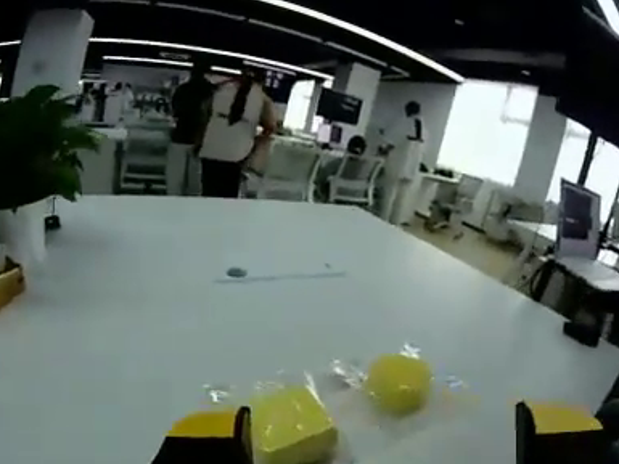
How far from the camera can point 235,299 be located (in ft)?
1.855

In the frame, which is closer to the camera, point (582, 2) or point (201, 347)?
point (201, 347)

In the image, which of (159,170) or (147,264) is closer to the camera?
(147,264)

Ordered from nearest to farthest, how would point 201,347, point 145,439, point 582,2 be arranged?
1. point 145,439
2. point 201,347
3. point 582,2

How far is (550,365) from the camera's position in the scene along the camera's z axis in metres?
0.467

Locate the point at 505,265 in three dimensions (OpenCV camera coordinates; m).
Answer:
(2.365, 0.400, 3.631)

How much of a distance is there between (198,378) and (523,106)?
5.644 meters

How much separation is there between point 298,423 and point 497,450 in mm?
240

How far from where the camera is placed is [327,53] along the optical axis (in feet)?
21.131

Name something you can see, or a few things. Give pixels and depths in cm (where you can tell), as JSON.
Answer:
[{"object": "square block", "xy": [290, 427], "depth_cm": 27.8}, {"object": "potted plant", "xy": [8, 170]}, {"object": "white table", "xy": [105, 347], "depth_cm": 37.6}, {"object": "thin strip", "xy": [269, 280], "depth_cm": 65.6}, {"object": "round block", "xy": [397, 381], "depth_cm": 36.4}]

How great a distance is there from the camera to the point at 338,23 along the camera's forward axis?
159.22 inches

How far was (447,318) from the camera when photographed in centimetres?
60.8

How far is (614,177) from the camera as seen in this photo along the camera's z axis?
3107 millimetres

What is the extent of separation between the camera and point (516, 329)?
0.594 meters

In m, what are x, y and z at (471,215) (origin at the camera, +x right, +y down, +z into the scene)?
(2.386, -0.260, 4.634)

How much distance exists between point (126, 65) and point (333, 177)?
4.991 metres

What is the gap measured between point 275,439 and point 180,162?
281.5 centimetres

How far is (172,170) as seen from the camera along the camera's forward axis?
2.789 m
